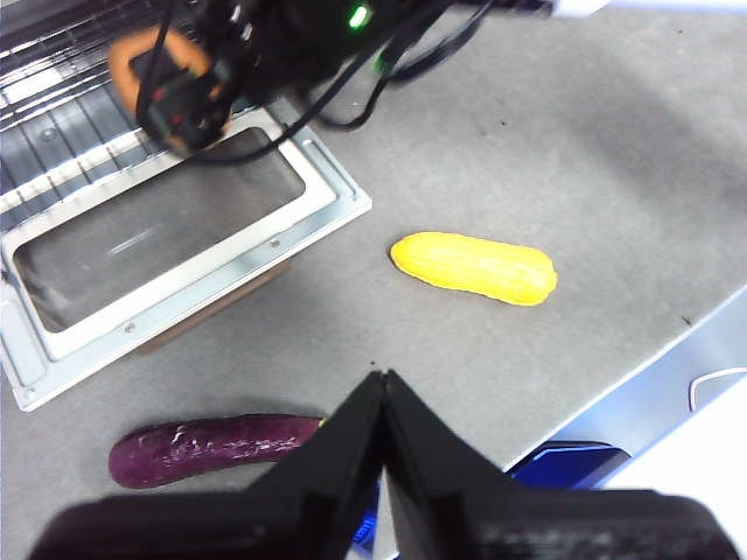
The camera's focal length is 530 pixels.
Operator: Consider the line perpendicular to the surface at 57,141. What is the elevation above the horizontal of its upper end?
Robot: Around 62 degrees.
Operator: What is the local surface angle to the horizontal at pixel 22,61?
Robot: Around 22 degrees.
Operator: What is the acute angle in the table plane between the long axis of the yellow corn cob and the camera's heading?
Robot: Around 78 degrees.
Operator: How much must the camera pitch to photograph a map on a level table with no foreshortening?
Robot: Around 23 degrees.
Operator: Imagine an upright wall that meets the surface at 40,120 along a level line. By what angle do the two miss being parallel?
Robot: Around 84 degrees.
